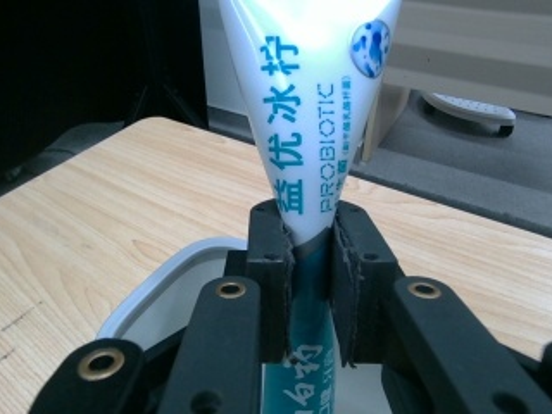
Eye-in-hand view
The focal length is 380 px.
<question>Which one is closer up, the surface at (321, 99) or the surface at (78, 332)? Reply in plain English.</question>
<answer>The surface at (321, 99) sits closer.</answer>
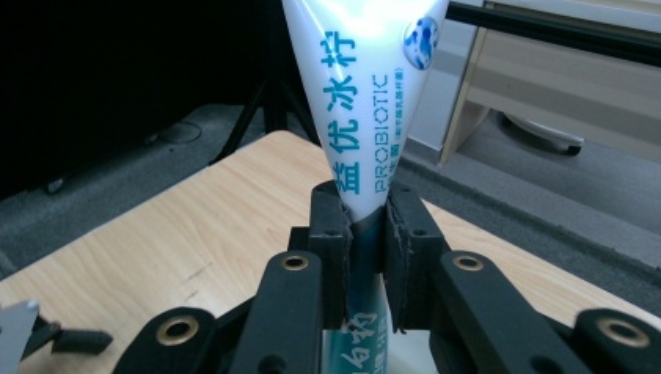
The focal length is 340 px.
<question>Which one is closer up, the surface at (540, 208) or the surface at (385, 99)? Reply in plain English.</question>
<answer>The surface at (385, 99) sits closer.</answer>
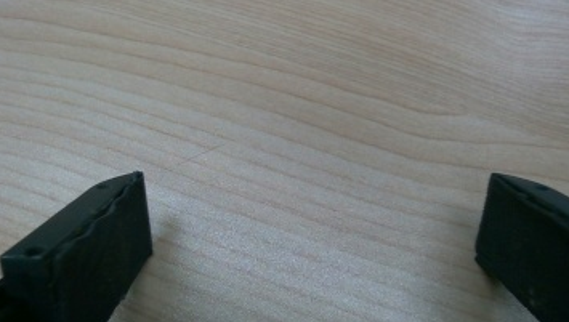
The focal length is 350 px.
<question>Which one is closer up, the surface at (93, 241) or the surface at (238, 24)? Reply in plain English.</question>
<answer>The surface at (93, 241) sits closer.</answer>
